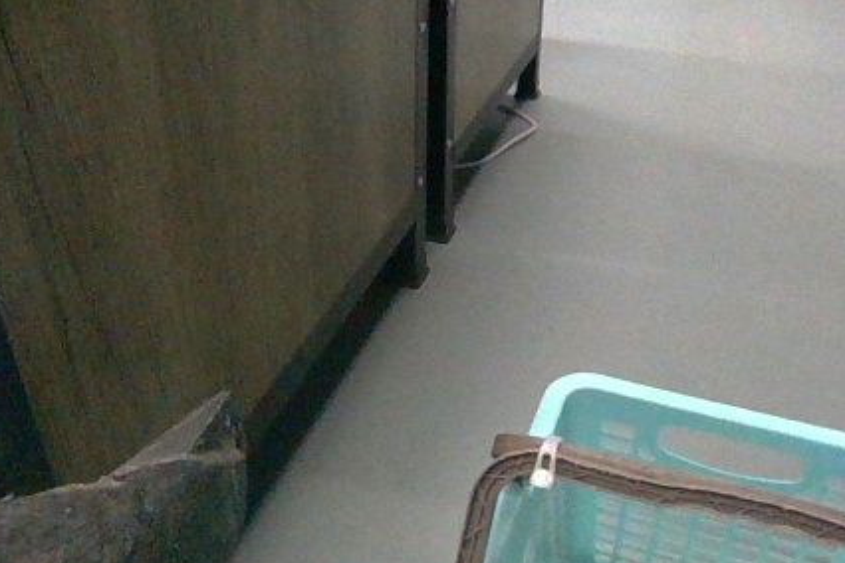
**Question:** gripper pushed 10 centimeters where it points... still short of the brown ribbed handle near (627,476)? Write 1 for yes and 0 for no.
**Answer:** 1

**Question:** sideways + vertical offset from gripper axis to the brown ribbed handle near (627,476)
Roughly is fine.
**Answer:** Move 5 centimeters right and 21 centimeters down.

